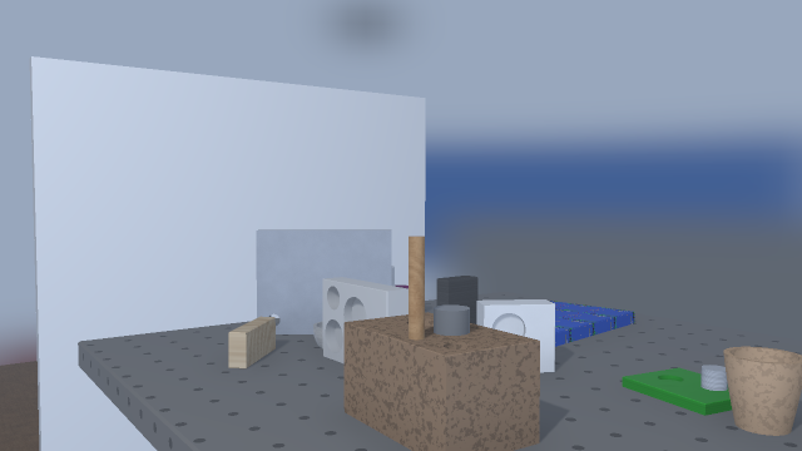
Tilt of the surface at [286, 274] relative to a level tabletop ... 90 deg
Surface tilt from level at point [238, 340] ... 89 deg
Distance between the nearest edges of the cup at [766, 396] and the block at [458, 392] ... 0.14 m
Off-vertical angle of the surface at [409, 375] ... 0 deg
